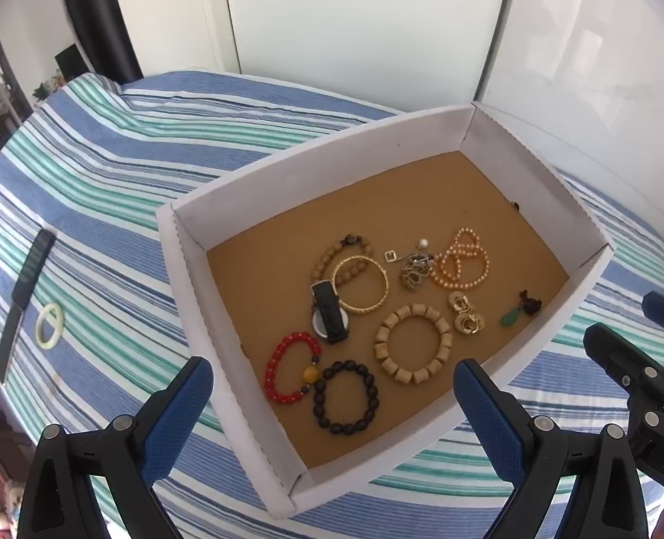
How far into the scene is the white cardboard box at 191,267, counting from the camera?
258 millimeters
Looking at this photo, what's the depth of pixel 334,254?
350 millimeters
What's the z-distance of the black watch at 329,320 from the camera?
266 millimeters
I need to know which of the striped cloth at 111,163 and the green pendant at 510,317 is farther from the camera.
the striped cloth
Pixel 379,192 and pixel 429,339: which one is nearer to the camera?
pixel 429,339
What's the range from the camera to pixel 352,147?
342 millimeters
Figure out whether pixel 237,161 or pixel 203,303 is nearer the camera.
pixel 203,303
